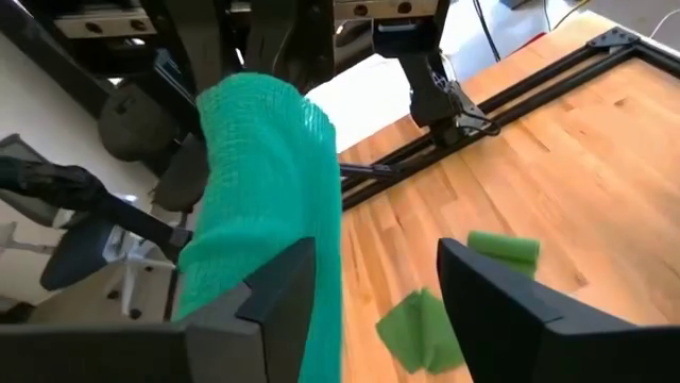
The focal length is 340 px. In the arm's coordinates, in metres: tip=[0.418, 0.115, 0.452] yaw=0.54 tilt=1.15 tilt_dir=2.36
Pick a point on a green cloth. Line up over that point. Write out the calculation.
Green cloth: at (272, 198)
Going straight down, the gripper lands: below the picture
Error right in the picture ≈ -0.019 m
Error up in the picture ≈ 0.007 m
Picture right, in the arm's axes = (cos(yaw), sin(yaw)) = (cos(0.54), sin(0.54)) = (0.858, 0.514)
Picture up, in the arm's axes = (-sin(yaw), cos(yaw)) = (-0.514, 0.858)
Move = error right × picture right + error up × picture up = -0.019 × (0.858, 0.514) + 0.007 × (-0.514, 0.858) = (-0.020, -0.004) m
Target = tip + move = (0.418, 0.115) + (-0.020, -0.004) = (0.398, 0.111) m
Length of the move = √((-0.020)² + (-0.004)²) = 0.02040 m
Lined up already (within 0.02 m)? 0.02040 ≥ 0.02, so no
